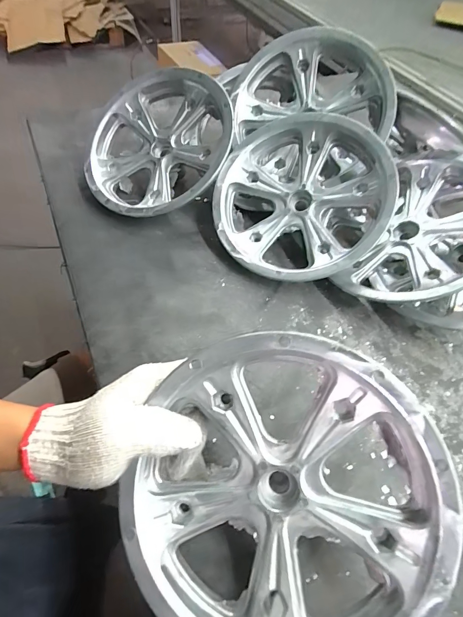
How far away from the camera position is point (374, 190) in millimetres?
404

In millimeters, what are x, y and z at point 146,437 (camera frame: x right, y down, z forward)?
(-55, 84, 226)

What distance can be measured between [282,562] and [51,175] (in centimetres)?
55.9

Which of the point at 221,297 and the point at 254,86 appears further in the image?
the point at 254,86

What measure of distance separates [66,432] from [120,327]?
149mm

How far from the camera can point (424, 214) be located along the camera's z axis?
0.422 m

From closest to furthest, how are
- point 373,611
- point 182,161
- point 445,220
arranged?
point 373,611 < point 445,220 < point 182,161

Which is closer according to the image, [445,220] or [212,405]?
[212,405]

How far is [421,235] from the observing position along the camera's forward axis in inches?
16.08

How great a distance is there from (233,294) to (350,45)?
357 mm

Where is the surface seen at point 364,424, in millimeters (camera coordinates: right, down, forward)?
(93, 81, 244)

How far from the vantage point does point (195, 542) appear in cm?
27.1

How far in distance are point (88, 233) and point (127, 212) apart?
57 mm

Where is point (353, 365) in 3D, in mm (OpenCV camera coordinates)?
(82, 38, 234)

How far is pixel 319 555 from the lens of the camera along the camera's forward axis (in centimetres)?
27.6

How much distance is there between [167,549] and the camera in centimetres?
25.0

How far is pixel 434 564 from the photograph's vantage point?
214 mm

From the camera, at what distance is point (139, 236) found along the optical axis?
0.465 metres

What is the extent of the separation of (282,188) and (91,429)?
1.167 ft

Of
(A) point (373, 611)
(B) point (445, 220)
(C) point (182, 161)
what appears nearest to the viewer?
(A) point (373, 611)

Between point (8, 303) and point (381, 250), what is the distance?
1.527 m

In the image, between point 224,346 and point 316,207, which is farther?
point 316,207

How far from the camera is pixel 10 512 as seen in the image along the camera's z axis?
356 millimetres
